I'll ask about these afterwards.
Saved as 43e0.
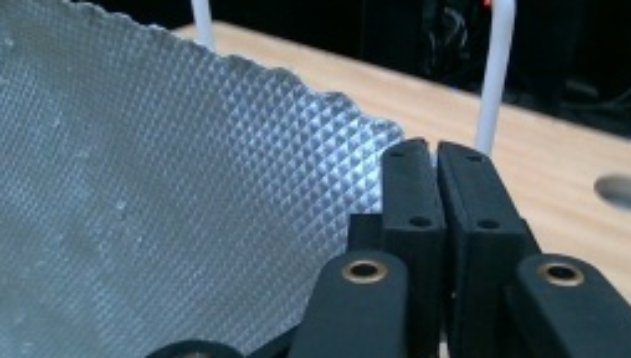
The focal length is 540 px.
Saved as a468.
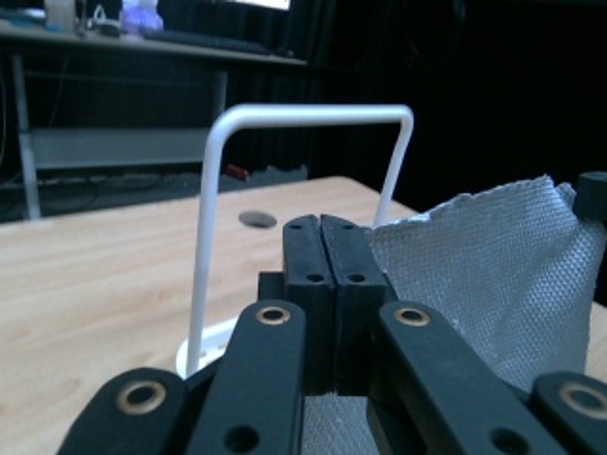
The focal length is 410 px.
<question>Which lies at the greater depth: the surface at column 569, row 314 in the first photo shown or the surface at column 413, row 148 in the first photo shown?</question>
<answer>surface at column 413, row 148 in the first photo shown</answer>
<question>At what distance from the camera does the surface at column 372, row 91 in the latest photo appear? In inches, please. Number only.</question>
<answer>57.5</answer>
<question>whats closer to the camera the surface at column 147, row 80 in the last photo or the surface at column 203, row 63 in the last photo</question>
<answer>surface at column 203, row 63 in the last photo</answer>
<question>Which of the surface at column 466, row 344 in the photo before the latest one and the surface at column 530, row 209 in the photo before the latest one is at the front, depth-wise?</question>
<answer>surface at column 466, row 344 in the photo before the latest one</answer>
